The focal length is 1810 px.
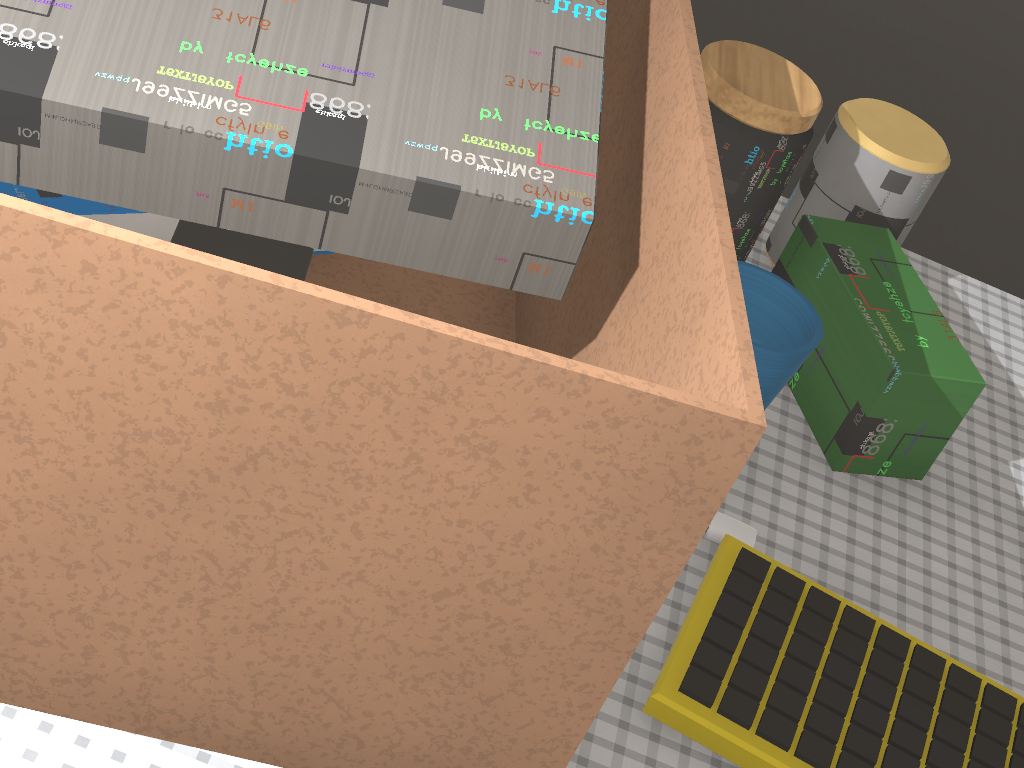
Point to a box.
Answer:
(875,352)

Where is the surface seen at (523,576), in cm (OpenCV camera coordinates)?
(0.4, 6.8, 63.8)

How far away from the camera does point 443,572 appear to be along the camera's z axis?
636 millimetres

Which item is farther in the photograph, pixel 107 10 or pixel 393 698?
pixel 107 10

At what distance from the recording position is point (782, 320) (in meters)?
0.951

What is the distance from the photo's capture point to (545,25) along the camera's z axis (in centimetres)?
79.5

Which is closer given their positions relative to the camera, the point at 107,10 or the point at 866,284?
the point at 107,10

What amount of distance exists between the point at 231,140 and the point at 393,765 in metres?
0.252

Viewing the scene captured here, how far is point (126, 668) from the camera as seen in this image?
666 mm

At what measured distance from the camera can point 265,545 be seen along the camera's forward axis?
62.8cm

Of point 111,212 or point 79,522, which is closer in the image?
point 79,522

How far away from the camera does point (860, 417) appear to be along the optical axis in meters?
0.966

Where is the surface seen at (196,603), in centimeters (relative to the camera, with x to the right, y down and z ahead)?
(-11.2, 7.8, 64.5)

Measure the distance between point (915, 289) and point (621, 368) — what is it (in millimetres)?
319

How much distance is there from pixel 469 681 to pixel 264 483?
119 millimetres

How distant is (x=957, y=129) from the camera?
146.59 inches

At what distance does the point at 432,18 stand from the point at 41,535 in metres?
0.291

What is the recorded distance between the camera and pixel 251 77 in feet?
2.408
